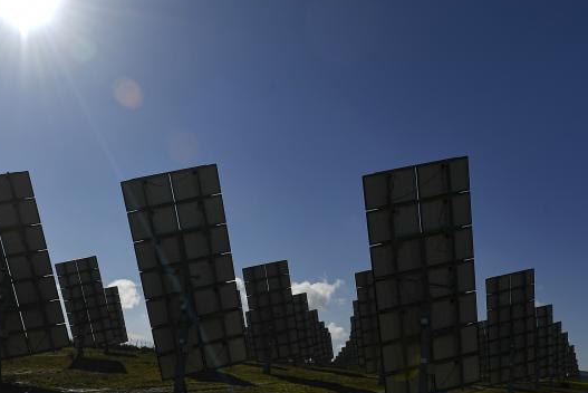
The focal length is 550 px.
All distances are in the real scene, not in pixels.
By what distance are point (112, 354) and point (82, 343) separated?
5.14 meters

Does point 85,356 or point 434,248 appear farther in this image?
point 85,356

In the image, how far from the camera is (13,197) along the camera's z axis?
27.4 meters

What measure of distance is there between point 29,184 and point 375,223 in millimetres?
17932

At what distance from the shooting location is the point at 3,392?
23.2 metres

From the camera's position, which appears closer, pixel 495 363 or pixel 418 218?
pixel 418 218

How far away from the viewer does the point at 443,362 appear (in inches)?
816

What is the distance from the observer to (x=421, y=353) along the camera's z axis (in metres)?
20.2

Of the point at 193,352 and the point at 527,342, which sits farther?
the point at 527,342

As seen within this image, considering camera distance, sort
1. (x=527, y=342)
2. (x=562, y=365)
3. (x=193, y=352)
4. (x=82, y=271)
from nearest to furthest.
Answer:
1. (x=193, y=352)
2. (x=527, y=342)
3. (x=82, y=271)
4. (x=562, y=365)

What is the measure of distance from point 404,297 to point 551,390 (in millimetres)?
41041

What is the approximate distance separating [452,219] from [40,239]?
66.2ft

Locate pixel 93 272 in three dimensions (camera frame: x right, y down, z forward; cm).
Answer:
(-1936, 748, 5231)

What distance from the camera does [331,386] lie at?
1360 inches

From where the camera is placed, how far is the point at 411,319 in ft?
67.3

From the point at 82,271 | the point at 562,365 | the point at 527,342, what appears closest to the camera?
the point at 527,342

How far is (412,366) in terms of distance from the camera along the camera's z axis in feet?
67.5

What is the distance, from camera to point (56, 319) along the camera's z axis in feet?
90.2

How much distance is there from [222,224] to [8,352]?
12868 millimetres

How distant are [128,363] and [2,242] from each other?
65.3 feet

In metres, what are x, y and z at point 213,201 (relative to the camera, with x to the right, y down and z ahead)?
(-3.63, 0.29, 24.86)

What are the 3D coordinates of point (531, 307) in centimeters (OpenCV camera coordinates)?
(1792, 847, 4119)

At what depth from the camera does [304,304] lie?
6369 centimetres
